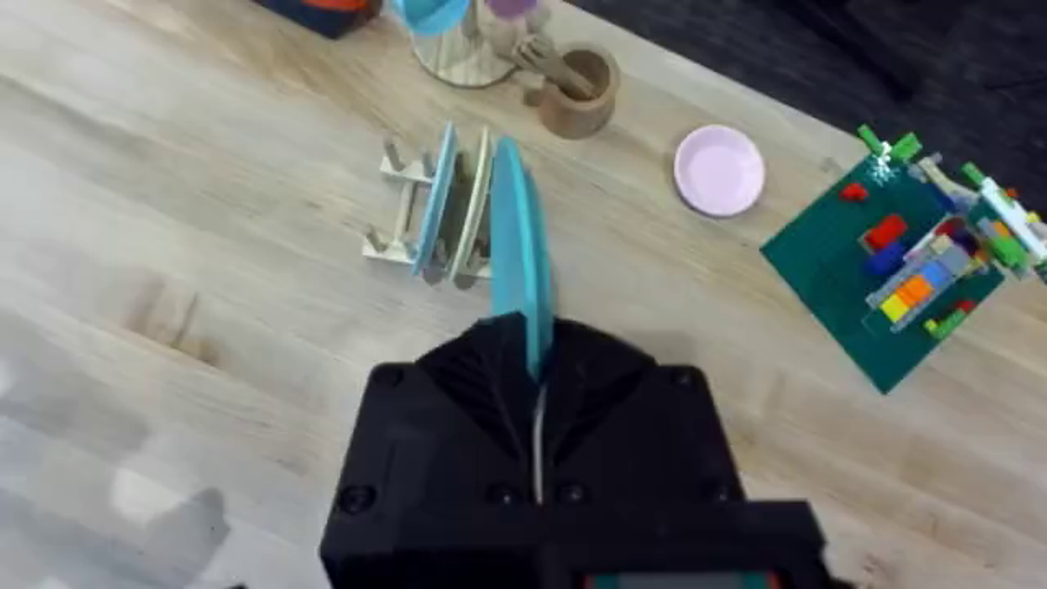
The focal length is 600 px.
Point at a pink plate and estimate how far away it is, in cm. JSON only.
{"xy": [720, 170], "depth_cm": 51.2}
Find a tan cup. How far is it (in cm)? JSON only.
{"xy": [576, 95], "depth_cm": 47.9}
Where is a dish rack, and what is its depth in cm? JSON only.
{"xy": [395, 246], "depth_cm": 47.1}
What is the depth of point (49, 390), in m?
0.445
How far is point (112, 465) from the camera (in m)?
0.441
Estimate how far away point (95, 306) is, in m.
0.457
